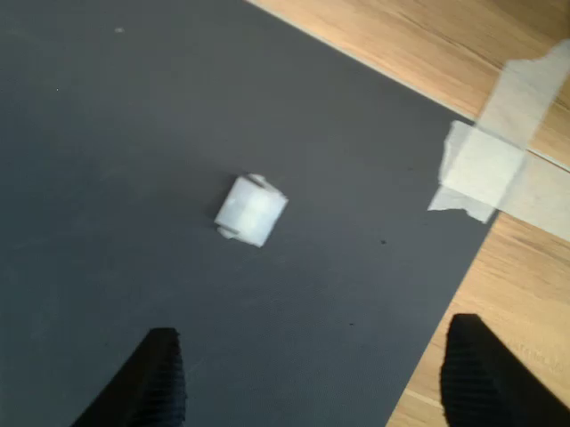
What's the minimum gripper opening that fits around the white terminal? Give it in millimeters. Answer in a sentence.
My estimate is 26 mm.
What's the depth of the white terminal in this frame? Give it in millimeters. Tell me briefly.
Maybe 252 mm.
